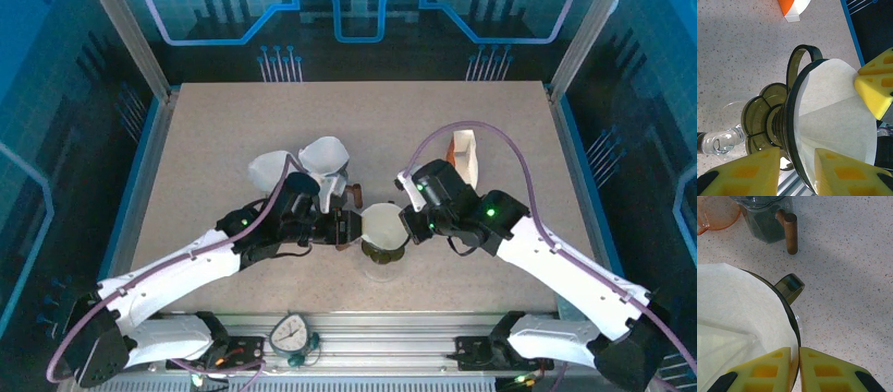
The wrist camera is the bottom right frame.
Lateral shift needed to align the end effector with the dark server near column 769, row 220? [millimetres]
39 millimetres left
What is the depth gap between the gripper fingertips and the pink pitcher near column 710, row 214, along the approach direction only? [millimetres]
302 millimetres
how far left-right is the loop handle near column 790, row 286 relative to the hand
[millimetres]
3 millimetres left
